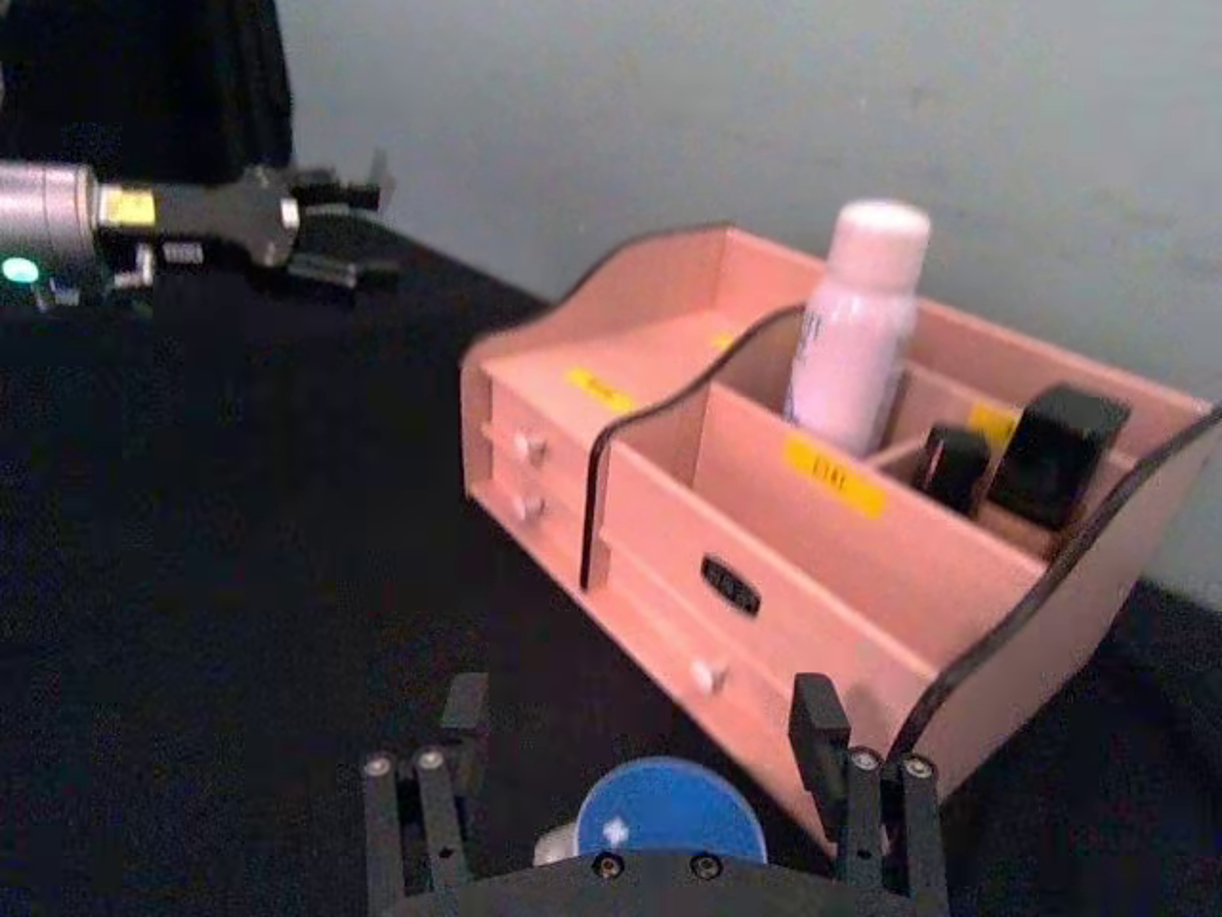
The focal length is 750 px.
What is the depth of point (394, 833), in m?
0.122
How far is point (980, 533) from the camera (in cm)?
26.0
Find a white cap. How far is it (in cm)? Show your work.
Pixel: (881, 239)
Edges: (834, 232), (923, 254)
Span in pixels = sqrt((923 - 834)^2 + (254 - 232)^2) = 92 px
Physical span ≈ 3.4 cm
Distance = focal length * physical span / span in pixels = 750 * 3.4 / 92 = 27.7 cm
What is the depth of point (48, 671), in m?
0.313
